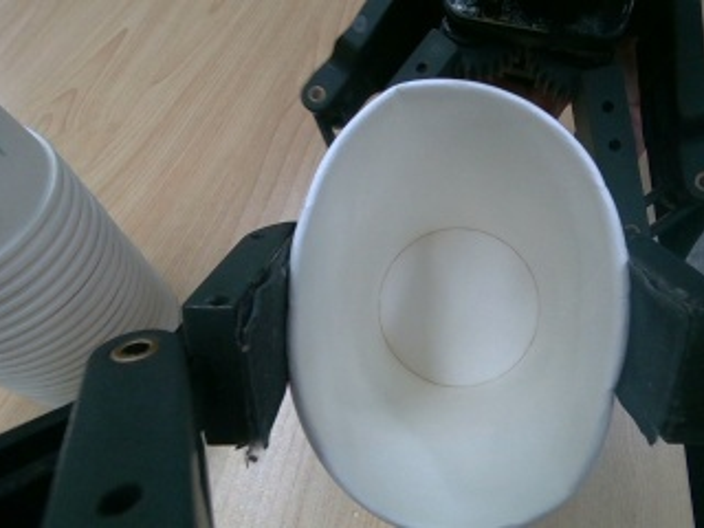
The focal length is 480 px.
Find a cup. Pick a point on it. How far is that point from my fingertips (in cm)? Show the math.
Where the fingertips would meet: pixel (456, 272), depth ~ 11.2 cm
Cup: pixel (458, 298), depth ~ 11.5 cm
Ahead = object depth - fingertip depth = 11.5 - 11.2 = 0.3 cm
Right of the fingertips ~ 0.1 cm
Down from the fingertips ~ 0.6 cm
Distance = sqrt(ahead**2 + right**2 + down**2) = sqrt(0.3**2 + 0.1**2 + 0.6**2) = 0.7 cm
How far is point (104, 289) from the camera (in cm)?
17.4
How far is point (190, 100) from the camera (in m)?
0.318
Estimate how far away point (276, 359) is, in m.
0.083
